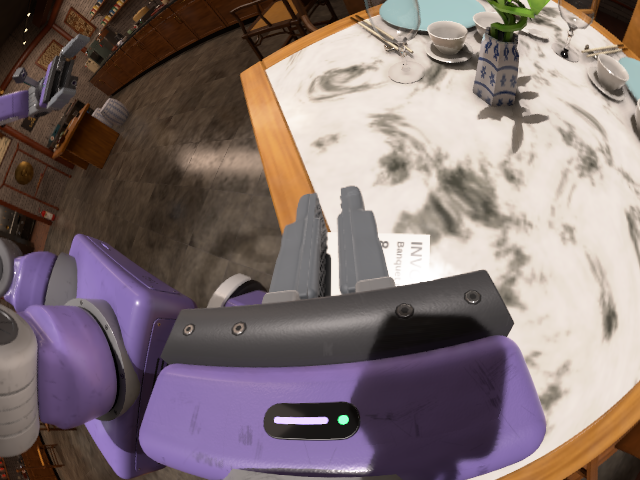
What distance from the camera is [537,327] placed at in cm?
21.8

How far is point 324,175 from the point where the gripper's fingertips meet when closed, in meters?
0.240

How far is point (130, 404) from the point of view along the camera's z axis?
0.673 ft

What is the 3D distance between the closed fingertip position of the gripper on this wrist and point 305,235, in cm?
4.4

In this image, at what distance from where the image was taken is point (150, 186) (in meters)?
1.965

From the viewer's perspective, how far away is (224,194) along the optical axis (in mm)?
1528

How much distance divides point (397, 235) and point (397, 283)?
0.059m

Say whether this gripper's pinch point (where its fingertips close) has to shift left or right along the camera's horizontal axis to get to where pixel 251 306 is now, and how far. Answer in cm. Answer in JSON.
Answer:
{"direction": "left", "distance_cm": 2.7}

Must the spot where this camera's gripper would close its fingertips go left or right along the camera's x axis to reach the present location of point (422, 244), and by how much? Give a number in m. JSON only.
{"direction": "right", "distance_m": 0.115}

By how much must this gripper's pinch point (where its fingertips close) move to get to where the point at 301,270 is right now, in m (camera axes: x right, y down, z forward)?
(-0.015, 0.028, -0.057)

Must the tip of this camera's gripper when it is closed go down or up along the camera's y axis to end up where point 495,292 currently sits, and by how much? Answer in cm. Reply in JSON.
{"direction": "down", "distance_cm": 3.0}

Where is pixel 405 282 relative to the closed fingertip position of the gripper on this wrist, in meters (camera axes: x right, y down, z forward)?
(0.092, 0.067, 0.142)

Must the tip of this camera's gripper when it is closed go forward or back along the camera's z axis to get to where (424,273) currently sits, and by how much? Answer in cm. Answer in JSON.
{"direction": "forward", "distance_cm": 13.6}

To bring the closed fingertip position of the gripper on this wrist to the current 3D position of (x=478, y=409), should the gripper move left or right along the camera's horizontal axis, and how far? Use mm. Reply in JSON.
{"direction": "right", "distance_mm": 21}

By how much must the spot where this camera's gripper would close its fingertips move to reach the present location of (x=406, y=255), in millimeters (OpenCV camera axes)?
(95, 35, 151)

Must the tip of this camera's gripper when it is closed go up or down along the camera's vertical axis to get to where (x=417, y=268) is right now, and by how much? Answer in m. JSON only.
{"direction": "down", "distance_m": 0.050}

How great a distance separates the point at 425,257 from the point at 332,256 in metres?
0.117

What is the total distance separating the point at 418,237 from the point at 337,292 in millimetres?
120

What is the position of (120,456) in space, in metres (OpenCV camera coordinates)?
(-0.257, 0.279, 0.185)

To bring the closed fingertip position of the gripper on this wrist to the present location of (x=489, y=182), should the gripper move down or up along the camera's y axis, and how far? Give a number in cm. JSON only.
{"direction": "up", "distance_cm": 5.7}
